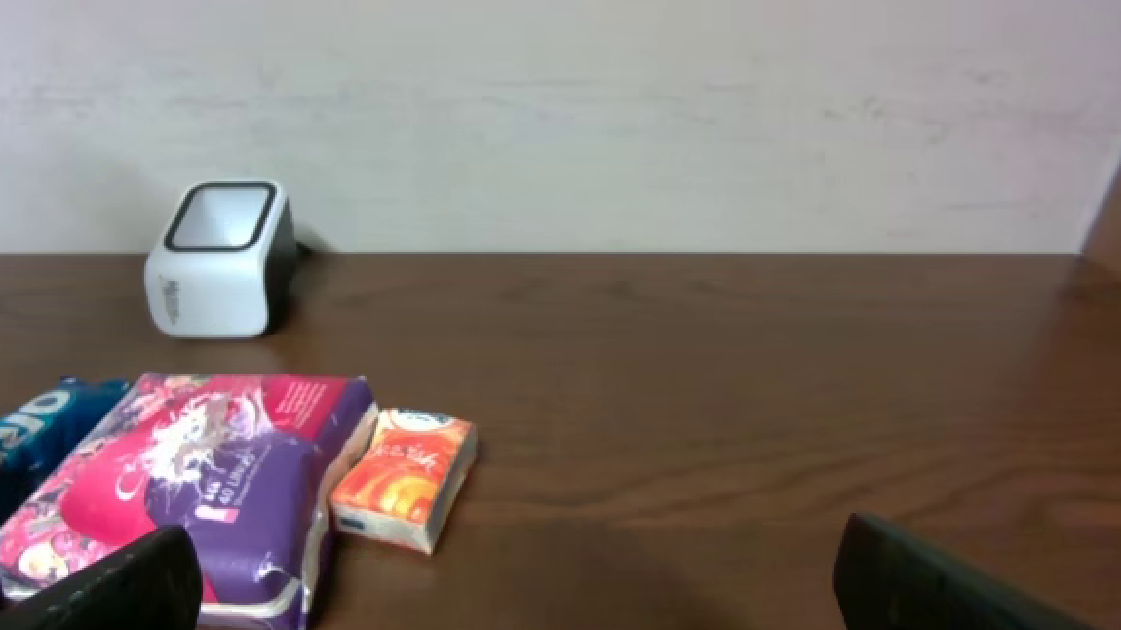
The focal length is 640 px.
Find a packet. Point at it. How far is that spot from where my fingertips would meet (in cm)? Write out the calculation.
Where the fingertips would meet: pixel (505, 581), depth ≈ 9.5 cm
Packet: pixel (392, 496), depth ≈ 28.9 cm
Forward = object depth - fingertip depth = 28.9 - 9.5 = 19.4 cm
Right of the fingertips ≈ -5.2 cm
Down from the fingertips ≈ 3.3 cm
Straight-line distance = √(forward² + right² + down²) = √(19.4² + (-5.2)² + 3.3²) = 20.4 cm
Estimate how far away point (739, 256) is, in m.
0.586
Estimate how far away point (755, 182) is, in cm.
56.3
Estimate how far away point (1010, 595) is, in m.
0.068
